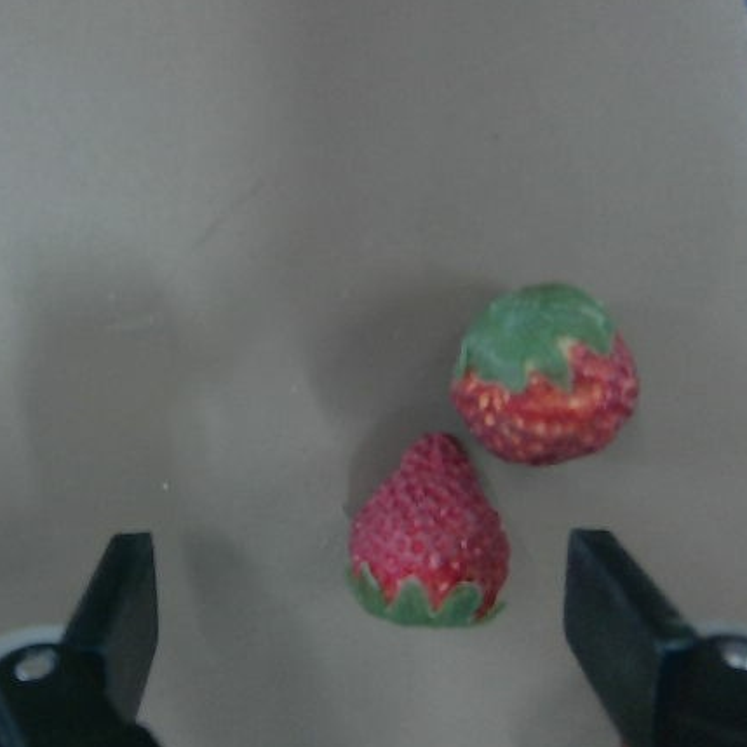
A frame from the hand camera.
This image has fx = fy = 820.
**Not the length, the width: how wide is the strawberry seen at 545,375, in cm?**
3.0 centimeters

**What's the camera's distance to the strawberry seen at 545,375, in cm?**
13.5 centimeters

